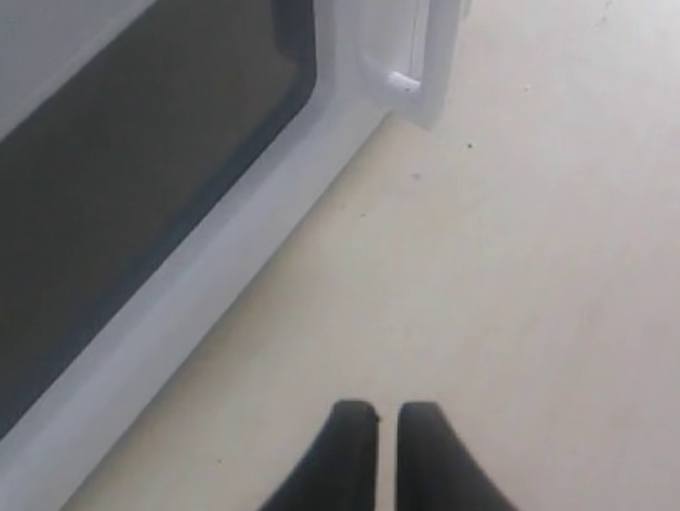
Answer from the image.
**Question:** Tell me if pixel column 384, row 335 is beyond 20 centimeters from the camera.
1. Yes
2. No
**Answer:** 1

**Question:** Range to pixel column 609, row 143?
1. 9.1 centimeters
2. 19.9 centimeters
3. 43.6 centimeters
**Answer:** 3

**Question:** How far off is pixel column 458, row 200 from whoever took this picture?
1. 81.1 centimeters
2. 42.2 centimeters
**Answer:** 2

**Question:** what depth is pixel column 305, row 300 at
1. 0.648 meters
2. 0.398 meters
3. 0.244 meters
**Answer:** 2

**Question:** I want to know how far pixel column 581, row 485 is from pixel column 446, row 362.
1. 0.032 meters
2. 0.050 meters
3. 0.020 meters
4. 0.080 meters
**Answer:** 4

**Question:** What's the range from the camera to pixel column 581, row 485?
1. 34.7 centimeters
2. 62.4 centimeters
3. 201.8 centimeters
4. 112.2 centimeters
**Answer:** 1

